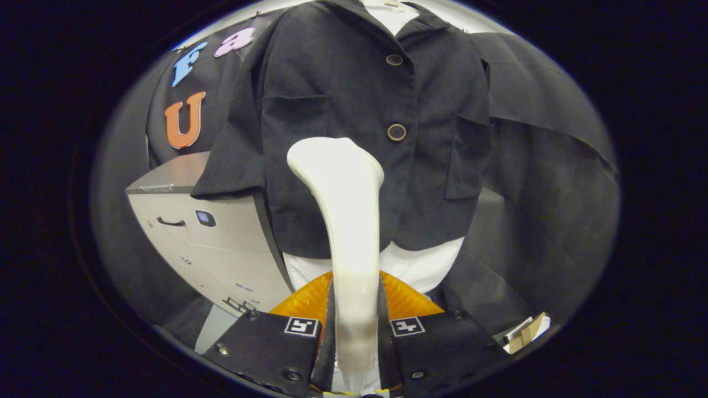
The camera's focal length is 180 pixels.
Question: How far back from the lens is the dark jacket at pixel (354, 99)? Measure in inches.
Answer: Approx. 6.9in

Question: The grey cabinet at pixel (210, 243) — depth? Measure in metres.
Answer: Approx. 0.258m

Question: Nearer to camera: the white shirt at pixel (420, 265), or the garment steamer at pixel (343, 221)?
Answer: The garment steamer

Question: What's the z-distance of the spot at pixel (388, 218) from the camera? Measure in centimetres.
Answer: Approx. 23.4cm

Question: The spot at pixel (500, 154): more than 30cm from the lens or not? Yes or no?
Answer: Yes

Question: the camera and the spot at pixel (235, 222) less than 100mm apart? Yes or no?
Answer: No

